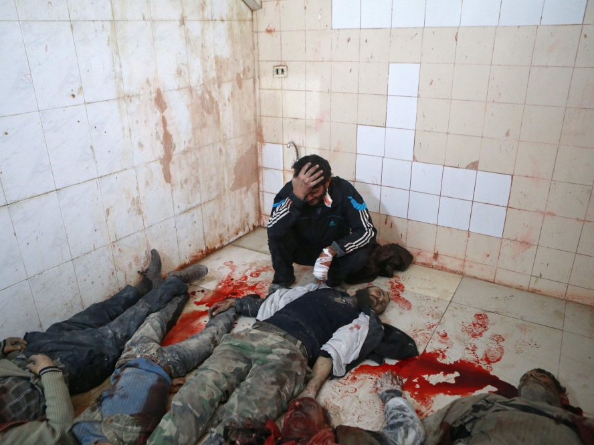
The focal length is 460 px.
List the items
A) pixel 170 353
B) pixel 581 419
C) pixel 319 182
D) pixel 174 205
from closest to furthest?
pixel 581 419 → pixel 170 353 → pixel 319 182 → pixel 174 205

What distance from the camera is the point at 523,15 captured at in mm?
2826

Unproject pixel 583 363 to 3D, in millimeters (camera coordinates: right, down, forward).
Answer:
(1601, 787, 2622)

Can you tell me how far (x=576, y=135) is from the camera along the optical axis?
2.87 meters

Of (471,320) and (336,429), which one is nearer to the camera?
(336,429)

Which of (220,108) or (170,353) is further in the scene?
(220,108)

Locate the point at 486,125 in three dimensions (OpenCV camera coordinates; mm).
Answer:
(1272, -654, 3130)

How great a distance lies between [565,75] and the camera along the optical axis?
2808mm

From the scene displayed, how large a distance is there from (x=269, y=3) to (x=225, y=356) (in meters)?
2.85

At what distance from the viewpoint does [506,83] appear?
2.99 metres

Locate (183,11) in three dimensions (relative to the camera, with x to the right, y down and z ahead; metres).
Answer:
(-0.81, -1.50, 3.26)

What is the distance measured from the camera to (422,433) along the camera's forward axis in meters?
2.01

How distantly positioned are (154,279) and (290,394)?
1536 mm

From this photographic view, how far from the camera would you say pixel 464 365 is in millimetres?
2607

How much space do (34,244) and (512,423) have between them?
101 inches

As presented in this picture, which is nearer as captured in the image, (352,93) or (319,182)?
(319,182)

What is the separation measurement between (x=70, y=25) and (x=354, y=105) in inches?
79.4

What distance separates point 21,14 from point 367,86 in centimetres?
227

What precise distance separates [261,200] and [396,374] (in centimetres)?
235

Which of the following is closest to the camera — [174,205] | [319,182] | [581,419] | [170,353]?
[581,419]

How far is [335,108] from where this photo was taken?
12.1 feet

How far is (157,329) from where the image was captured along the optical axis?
269 centimetres

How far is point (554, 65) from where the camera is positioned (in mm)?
2826
